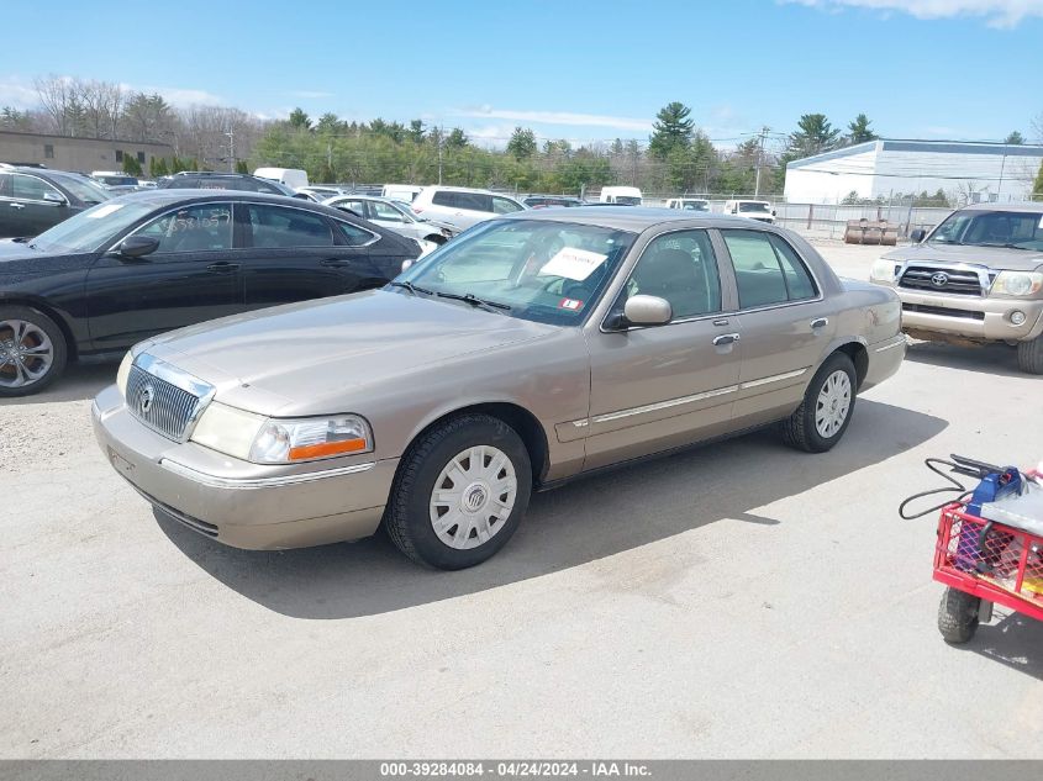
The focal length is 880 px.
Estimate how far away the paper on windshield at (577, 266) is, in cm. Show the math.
Opposite edges: (538, 273), (607, 257)
Real size ≈ 38.5 cm
Apparent size = √((607 - 538)² + (273 - 257)²) = 71 px
Depth = focal length · real size / apparent size = 880 · 38.5 / 71 = 477.2 cm
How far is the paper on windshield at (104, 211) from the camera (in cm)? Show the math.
Opposite edges: (81, 217), (124, 205)
Real size ≈ 37.5 cm
Apparent size = √((124 - 81)² + (217 - 205)²) = 45 px
Depth = focal length · real size / apparent size = 880 · 37.5 / 45 = 733.3 cm
